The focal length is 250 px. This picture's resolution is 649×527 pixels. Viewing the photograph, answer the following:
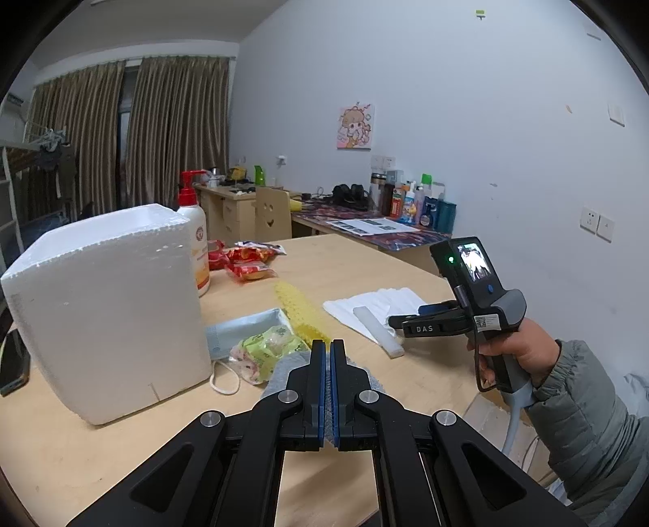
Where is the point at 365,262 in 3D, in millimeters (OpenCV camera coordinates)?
(94, -46, 585)

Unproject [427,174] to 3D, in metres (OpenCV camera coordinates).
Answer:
(0.512, -0.540, 1.099)

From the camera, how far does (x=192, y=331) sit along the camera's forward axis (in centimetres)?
19.5

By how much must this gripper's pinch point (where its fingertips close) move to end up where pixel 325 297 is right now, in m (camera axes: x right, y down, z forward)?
(0.000, -0.009, 0.284)

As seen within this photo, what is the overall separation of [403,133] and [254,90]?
2240 mm

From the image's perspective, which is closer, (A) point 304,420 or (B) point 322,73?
(A) point 304,420

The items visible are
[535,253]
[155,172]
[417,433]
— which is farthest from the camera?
[155,172]

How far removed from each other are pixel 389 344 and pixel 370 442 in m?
0.257

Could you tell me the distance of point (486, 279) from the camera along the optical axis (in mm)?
237

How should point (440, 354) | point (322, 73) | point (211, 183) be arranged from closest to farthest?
point (440, 354) < point (322, 73) < point (211, 183)

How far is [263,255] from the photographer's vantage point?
49.7 cm

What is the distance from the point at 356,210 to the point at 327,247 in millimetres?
694

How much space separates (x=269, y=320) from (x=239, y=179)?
2817mm

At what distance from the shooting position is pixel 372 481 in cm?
14.8

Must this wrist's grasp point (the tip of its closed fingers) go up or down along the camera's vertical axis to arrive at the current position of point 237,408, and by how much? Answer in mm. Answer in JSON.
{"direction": "down", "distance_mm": 84}

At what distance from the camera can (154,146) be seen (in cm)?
237.7

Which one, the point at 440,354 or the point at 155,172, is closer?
the point at 440,354

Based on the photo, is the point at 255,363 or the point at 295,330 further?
the point at 295,330

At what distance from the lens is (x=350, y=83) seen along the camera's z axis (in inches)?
49.87

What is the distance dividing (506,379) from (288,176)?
7.056 ft

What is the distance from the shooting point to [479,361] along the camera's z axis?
0.242m

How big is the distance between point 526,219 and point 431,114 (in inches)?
27.04

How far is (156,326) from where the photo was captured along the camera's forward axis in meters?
0.166

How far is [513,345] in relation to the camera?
19.4 cm

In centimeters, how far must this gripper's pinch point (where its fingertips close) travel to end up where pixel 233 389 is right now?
15.0

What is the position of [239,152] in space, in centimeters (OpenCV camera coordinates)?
(-112.6, -168.1, 279.5)

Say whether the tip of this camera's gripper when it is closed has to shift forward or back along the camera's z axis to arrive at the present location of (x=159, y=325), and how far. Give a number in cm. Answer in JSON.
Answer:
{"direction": "forward", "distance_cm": 3.8}
